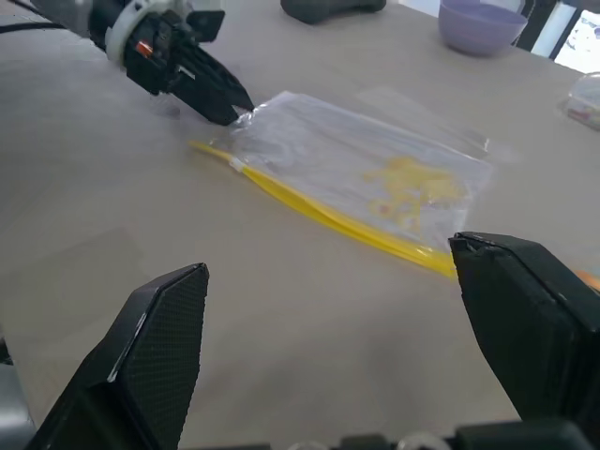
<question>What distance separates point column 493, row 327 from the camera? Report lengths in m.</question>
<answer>0.079 metres.</answer>
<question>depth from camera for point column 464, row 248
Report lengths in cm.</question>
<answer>9.3 centimetres.</answer>
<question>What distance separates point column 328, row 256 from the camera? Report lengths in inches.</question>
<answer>8.9 inches.</answer>
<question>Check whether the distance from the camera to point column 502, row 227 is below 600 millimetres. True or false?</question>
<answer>True.</answer>
